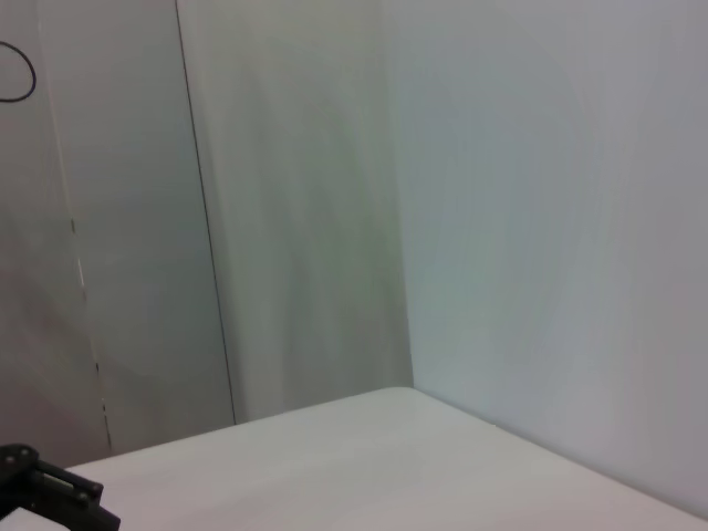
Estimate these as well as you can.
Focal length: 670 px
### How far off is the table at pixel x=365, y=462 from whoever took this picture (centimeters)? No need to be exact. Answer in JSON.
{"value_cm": 66}

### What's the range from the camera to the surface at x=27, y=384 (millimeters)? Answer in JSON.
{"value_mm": 1747}

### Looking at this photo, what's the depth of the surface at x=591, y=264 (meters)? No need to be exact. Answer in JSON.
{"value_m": 0.57}

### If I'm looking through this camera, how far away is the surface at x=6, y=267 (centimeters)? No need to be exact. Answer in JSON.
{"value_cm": 170}

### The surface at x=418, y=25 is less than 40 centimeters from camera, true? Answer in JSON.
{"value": false}

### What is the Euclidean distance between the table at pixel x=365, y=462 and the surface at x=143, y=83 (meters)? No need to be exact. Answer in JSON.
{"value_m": 1.46}

